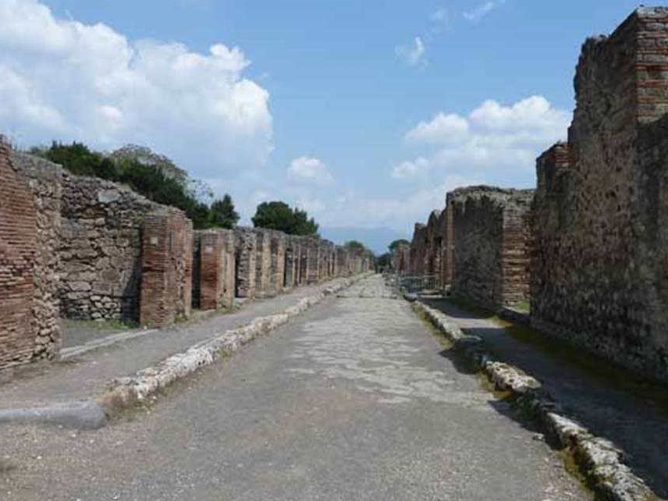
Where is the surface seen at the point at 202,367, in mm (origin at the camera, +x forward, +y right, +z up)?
(8611, -1602, -1425)

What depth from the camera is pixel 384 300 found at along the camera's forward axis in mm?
23876

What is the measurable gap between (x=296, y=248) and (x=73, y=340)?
22150 mm

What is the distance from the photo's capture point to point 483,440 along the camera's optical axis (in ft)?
17.3

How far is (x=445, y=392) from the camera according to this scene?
7.21 m

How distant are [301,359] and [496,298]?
8.23 m

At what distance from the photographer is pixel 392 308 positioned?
1969 centimetres

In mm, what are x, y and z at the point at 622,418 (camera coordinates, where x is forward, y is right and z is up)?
(5490, 2287, -1334)

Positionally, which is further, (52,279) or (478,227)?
(478,227)

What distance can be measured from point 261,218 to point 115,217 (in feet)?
189

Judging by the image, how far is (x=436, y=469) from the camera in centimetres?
452

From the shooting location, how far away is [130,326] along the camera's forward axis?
12.7 meters

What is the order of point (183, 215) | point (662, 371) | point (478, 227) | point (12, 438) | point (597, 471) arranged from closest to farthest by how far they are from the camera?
point (597, 471)
point (12, 438)
point (662, 371)
point (183, 215)
point (478, 227)

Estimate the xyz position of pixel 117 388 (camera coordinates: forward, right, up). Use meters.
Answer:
(6.40, -1.96, -1.25)

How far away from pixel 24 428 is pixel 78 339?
5907mm

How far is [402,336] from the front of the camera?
12495mm

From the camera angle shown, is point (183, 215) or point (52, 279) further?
point (183, 215)

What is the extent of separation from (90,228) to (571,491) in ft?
35.0

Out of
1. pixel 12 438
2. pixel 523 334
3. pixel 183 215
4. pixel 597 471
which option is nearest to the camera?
pixel 597 471

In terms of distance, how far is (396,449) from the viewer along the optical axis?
4976mm

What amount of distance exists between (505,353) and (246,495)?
603 centimetres

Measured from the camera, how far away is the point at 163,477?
4.37 m
